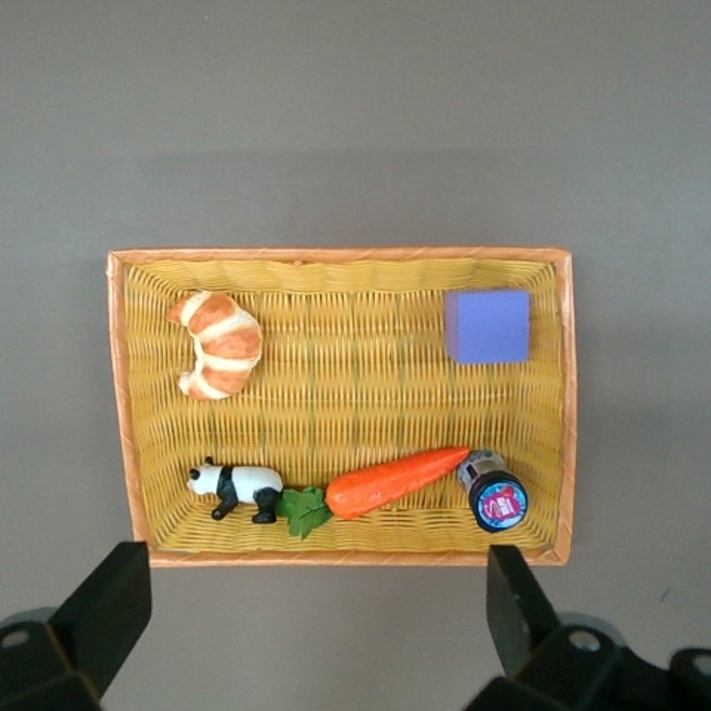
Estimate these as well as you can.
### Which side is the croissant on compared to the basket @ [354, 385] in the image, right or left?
left

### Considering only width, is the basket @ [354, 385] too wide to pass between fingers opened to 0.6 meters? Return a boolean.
false

